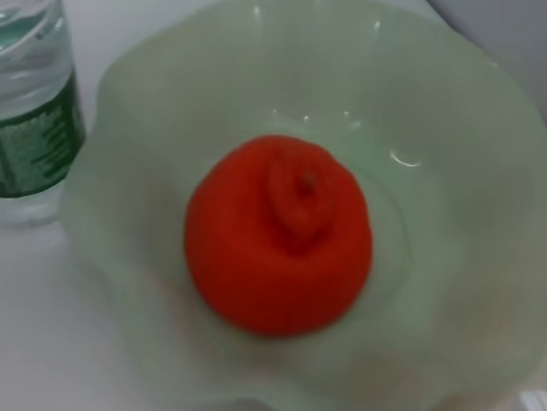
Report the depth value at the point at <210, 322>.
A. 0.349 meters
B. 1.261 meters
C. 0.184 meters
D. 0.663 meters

A. 0.349 meters

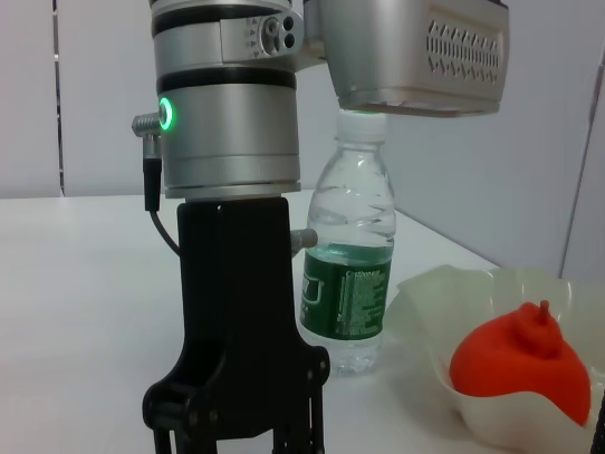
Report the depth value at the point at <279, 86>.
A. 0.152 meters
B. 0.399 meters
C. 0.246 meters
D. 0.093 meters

C. 0.246 meters

